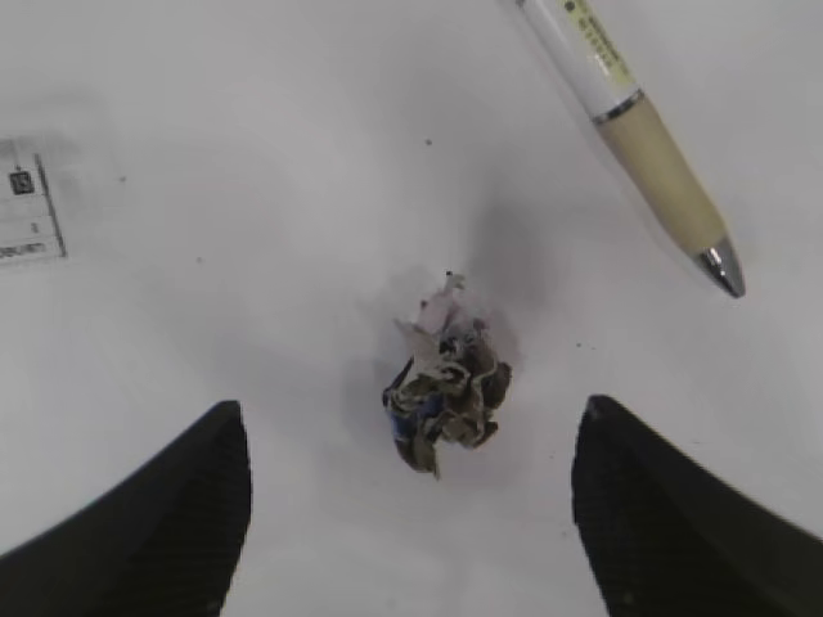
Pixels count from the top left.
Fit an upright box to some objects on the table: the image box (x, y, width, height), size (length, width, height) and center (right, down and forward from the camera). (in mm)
- crumpled dark wrapper: [382, 273, 130, 205]; [48, 27, 25]; [8, 19, 154] mm

